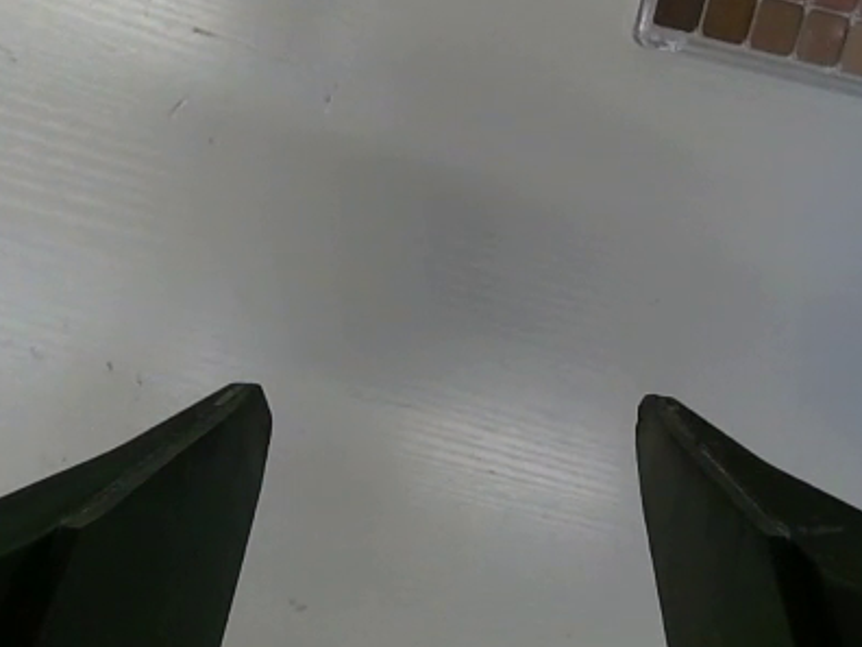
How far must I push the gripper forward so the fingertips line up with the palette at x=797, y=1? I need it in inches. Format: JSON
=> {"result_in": 8.4}
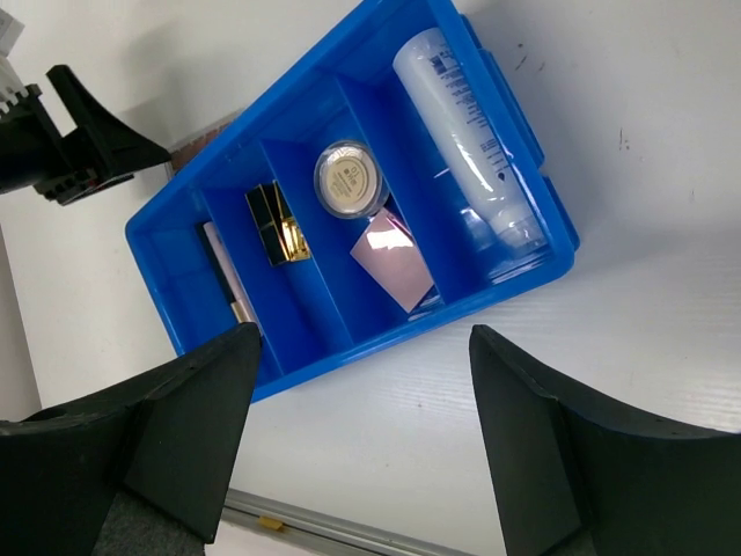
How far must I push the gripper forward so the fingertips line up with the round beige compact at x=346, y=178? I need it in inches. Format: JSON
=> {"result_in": 8.1}
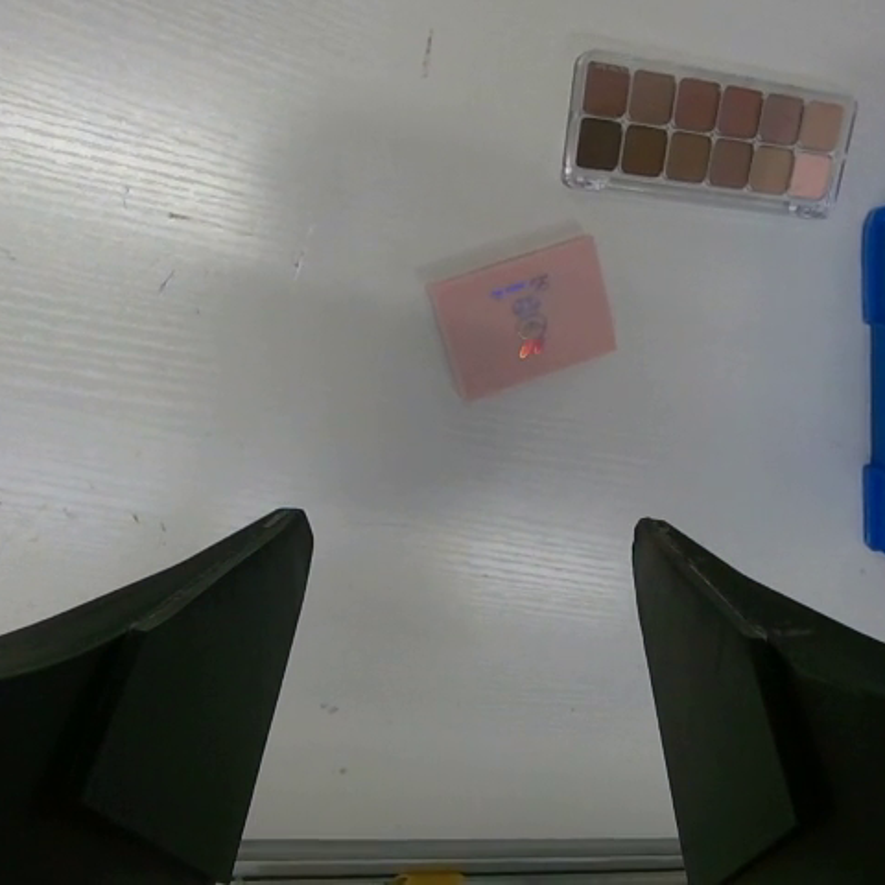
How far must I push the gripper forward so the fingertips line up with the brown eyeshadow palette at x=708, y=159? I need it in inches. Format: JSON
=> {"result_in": 8.4}
